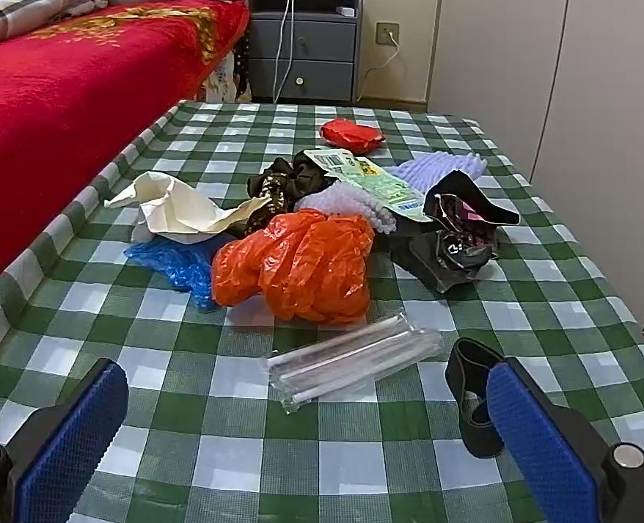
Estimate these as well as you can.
**Question:** What's the camera depth reading for the checked table located at (251,461)?
**Answer:** 8.1 inches

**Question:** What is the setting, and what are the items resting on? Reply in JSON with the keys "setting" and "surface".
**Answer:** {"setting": "indoor room, apparently a bedroom", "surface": "table with a green and white checked covering"}

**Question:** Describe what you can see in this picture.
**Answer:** A pile of crumpled plastic bags, wrappers, cloth-like items and paper sits on a green and white checked surface, with a clear packet of white sticks and a black band in front, between my two blue-padded gripper fingers.

**Question:** Taking depth into account, what's the distance between the checked table located at (251,461) and point (537,130)?
**Answer:** 33.9 inches

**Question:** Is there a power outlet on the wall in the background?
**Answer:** Yes, there is an outlet on the wall with a white cord plugged into it.

